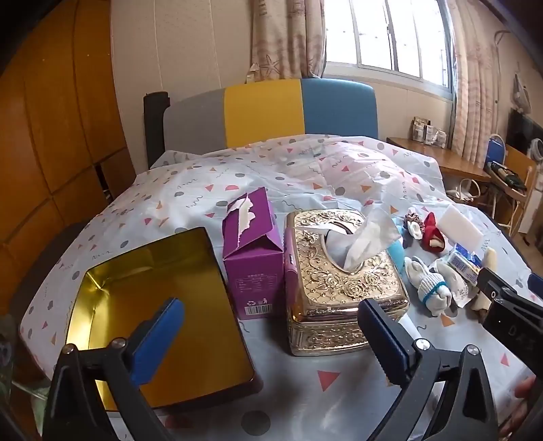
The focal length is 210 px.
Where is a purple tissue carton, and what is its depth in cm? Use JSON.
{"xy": [252, 258], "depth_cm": 19.6}
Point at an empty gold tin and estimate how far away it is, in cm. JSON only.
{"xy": [141, 288], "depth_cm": 31.4}
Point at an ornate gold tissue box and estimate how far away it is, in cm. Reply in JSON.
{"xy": [342, 282], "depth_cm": 17.9}
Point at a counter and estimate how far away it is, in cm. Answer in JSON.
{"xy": [305, 400], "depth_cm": 17.1}
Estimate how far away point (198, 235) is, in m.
0.359
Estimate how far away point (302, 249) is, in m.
0.220
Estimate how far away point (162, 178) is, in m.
0.753
